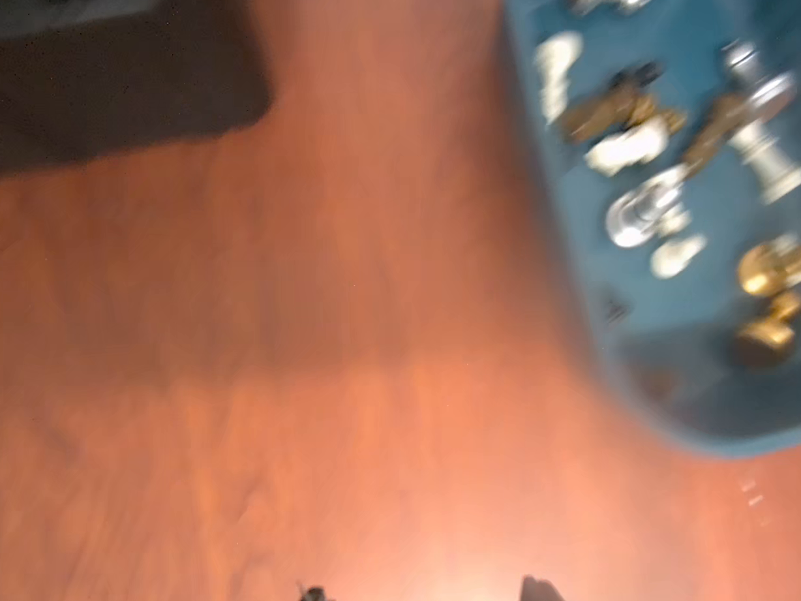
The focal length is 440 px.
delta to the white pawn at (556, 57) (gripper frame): 6.4cm right; 11.0cm up; 20.6cm forward
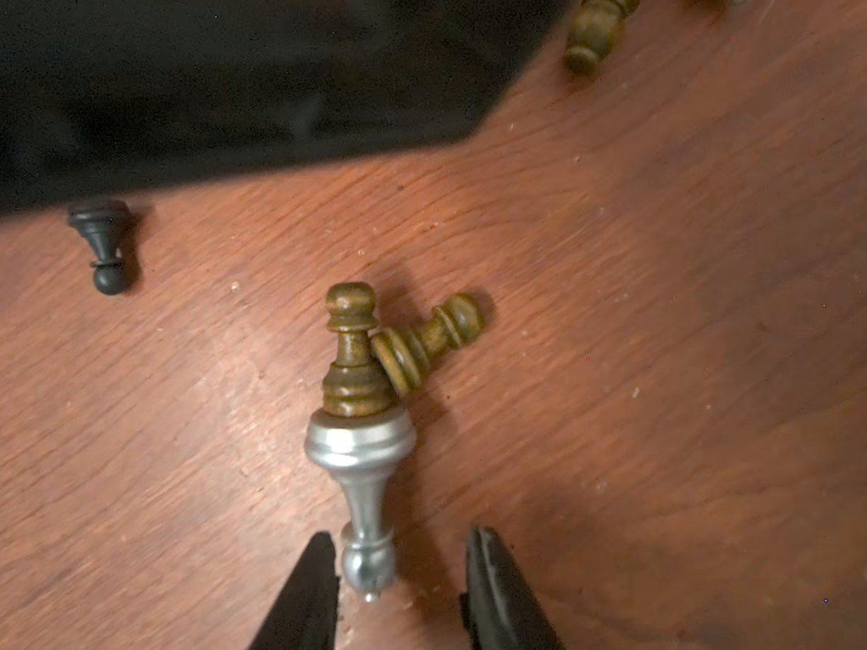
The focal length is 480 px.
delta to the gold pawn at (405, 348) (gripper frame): 0.3cm left; 2.7cm up; 3.1cm forward
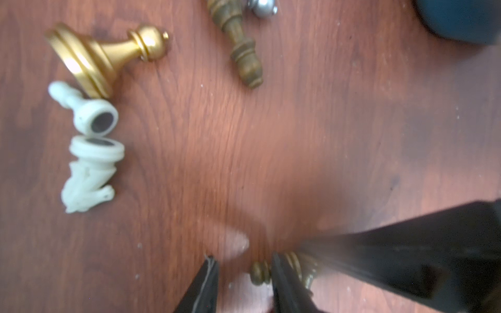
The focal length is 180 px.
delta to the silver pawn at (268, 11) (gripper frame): 1.2cm right; 11.2cm up; 5.8cm forward
